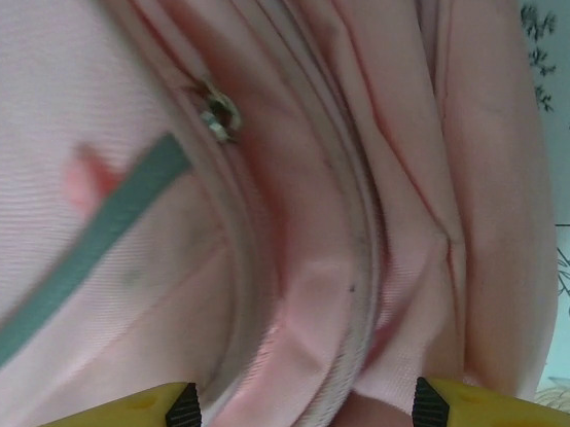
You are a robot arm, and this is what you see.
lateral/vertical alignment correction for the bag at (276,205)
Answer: left 0.3 inches, then up 1.4 inches
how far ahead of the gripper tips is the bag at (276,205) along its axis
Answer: 1.3 inches
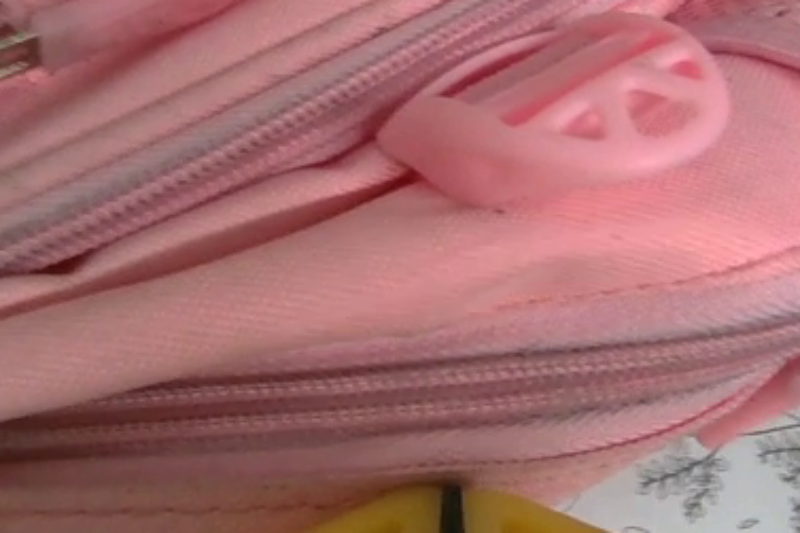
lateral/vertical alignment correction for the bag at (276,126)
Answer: left 0.8 inches, then up 1.6 inches
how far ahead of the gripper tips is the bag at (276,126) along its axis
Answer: 0.8 inches
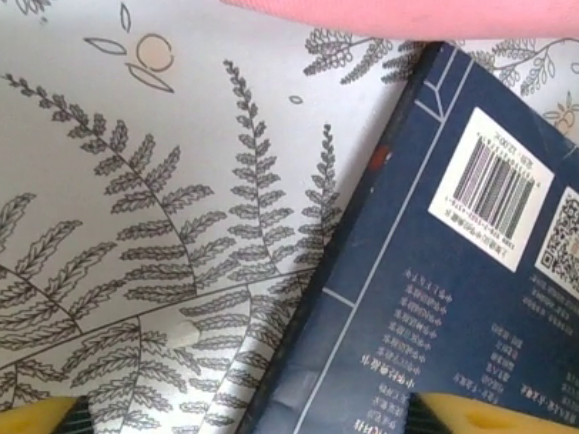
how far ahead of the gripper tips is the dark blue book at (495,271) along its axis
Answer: 2.0 inches
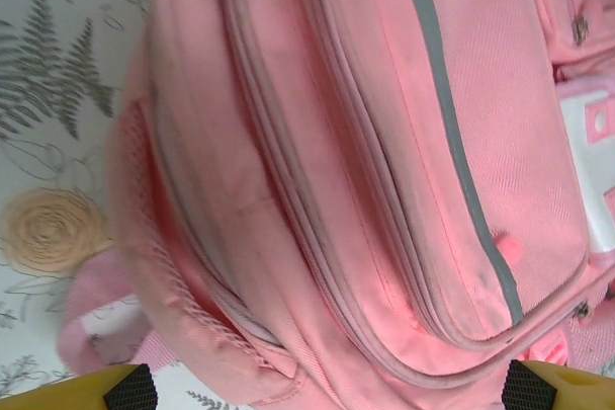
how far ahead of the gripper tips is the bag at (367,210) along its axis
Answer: 2.8 inches
